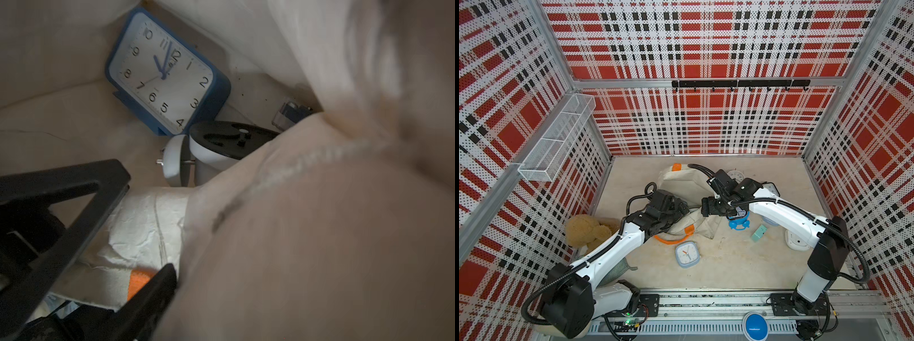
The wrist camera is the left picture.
**Question:** Which is closer to the manipulator's fingertips, the blue rectangular alarm clock at pixel (169, 76) or the white twin-bell alarm clock at pixel (210, 160)?
**Answer:** the white twin-bell alarm clock

